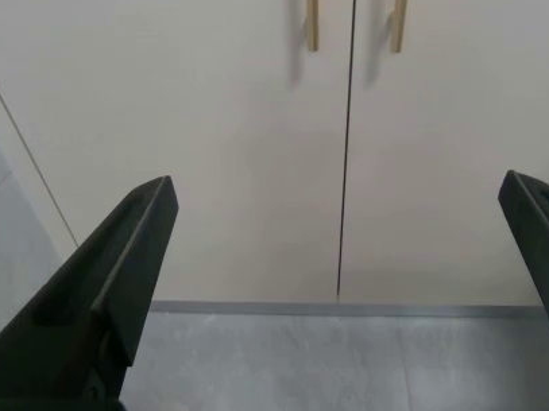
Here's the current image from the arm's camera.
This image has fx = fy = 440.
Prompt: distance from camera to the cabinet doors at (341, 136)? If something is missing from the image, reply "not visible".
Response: Approximately 48.5 cm.

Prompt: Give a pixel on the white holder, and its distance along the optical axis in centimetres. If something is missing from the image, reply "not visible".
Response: not visible

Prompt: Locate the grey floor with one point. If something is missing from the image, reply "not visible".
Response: (323, 364)

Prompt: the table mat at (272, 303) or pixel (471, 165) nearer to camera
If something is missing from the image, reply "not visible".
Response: not visible

